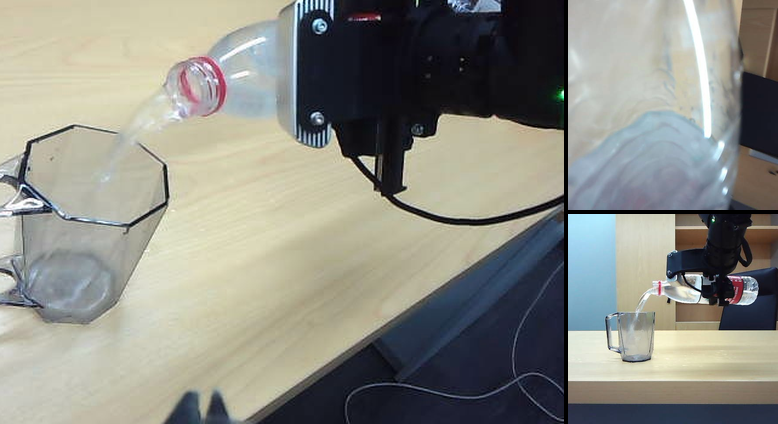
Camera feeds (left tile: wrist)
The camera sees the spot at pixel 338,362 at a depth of 43.0 cm.
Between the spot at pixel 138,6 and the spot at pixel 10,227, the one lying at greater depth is the spot at pixel 138,6.
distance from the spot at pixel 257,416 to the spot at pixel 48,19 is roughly 45.9 cm
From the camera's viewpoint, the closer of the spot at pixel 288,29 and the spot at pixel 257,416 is the spot at pixel 288,29.
